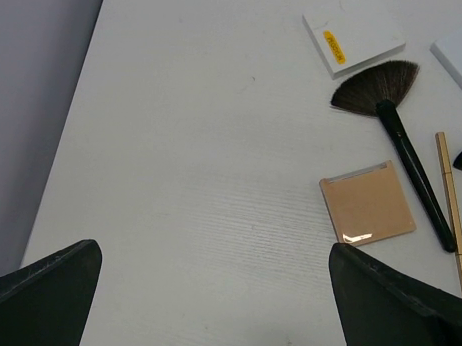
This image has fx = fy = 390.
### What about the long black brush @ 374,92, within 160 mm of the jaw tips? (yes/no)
No.

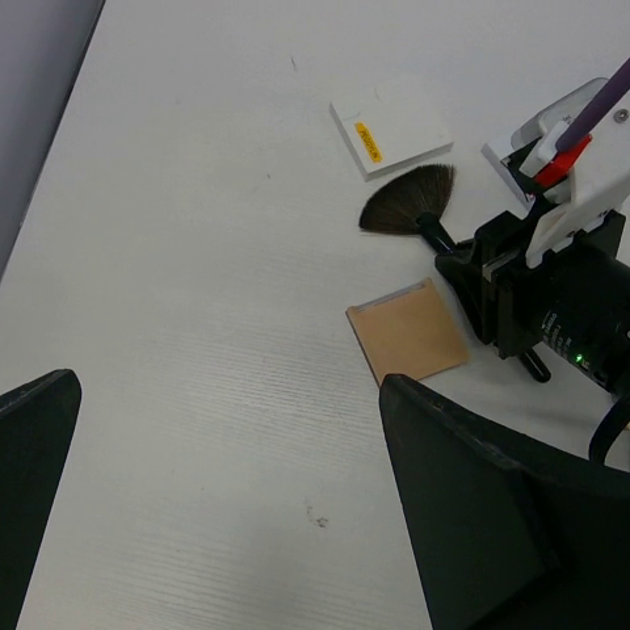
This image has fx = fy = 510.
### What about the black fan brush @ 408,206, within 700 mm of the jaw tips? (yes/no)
Yes.

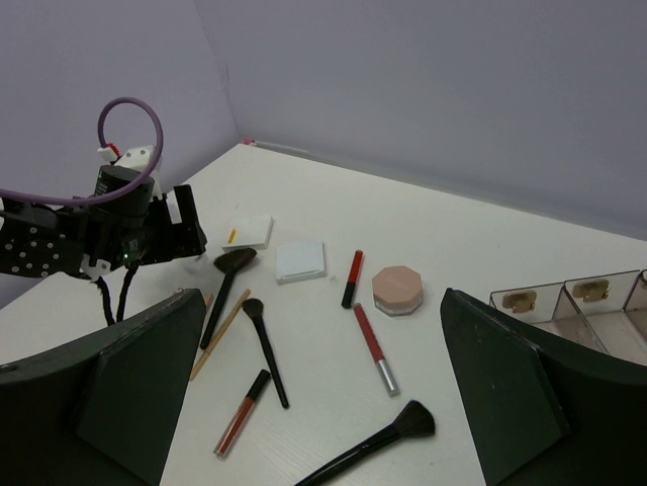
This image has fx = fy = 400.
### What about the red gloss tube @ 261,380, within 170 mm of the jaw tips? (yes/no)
No.

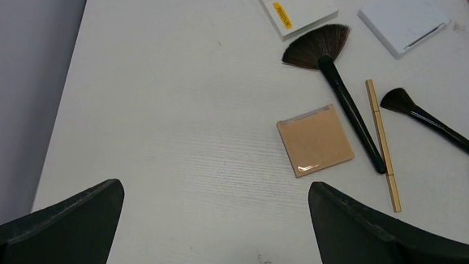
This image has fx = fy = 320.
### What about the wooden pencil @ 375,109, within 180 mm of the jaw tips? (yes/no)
No.

